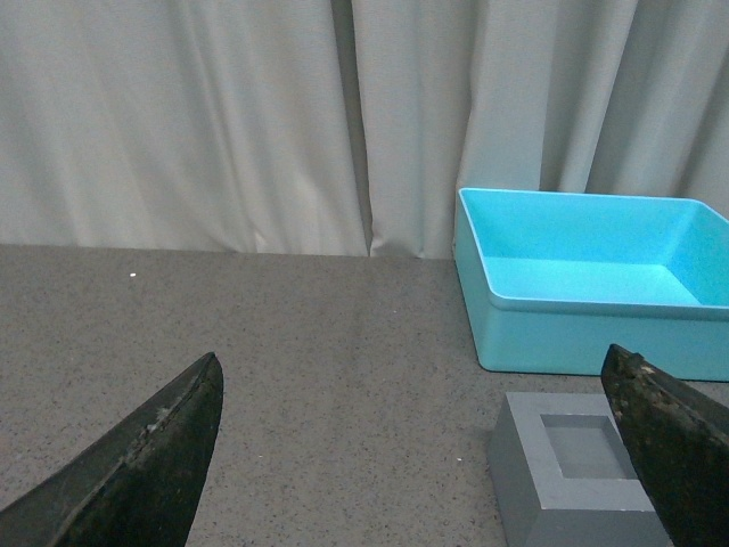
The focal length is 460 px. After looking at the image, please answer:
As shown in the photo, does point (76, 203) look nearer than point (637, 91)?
No

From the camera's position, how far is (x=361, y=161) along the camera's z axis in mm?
582

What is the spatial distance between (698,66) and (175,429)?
0.661m

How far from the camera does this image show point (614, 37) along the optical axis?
0.486 meters

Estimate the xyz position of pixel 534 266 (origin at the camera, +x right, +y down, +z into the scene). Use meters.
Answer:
(0.239, -0.020, 0.635)

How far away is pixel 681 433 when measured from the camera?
3.04 inches

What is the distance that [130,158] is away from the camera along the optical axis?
1.888 ft

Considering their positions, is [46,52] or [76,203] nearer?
[46,52]

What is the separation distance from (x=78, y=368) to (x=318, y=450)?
264 millimetres

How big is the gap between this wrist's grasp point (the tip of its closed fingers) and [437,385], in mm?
362

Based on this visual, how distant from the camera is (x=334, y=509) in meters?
0.340

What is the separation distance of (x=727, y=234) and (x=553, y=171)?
216 millimetres

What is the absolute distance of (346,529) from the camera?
0.329 meters

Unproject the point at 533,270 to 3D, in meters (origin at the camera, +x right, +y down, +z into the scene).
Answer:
(0.234, -0.013, 0.627)

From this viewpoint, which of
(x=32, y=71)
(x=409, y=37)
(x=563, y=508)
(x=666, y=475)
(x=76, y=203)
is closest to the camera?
(x=666, y=475)

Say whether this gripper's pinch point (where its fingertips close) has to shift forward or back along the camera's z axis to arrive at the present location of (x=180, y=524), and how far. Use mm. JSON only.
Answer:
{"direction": "back", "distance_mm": 21}

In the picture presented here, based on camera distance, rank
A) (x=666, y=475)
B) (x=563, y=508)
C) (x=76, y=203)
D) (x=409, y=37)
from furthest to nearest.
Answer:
(x=76, y=203)
(x=409, y=37)
(x=563, y=508)
(x=666, y=475)

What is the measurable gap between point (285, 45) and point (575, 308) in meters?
0.412

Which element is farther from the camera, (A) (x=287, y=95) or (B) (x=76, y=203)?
(B) (x=76, y=203)

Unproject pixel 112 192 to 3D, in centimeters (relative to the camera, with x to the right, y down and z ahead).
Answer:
(-34.0, -11.9, 61.0)

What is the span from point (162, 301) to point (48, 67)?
301 mm

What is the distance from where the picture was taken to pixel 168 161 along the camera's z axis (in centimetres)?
57.1

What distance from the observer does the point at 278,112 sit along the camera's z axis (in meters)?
0.551

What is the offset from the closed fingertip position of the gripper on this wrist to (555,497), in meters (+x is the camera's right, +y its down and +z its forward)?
(0.104, 0.111, 0.168)

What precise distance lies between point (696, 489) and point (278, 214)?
59.2cm

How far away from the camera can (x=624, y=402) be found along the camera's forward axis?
3.60 inches

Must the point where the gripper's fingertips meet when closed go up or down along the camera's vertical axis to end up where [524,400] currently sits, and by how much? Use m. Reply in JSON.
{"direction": "down", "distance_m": 0.070}
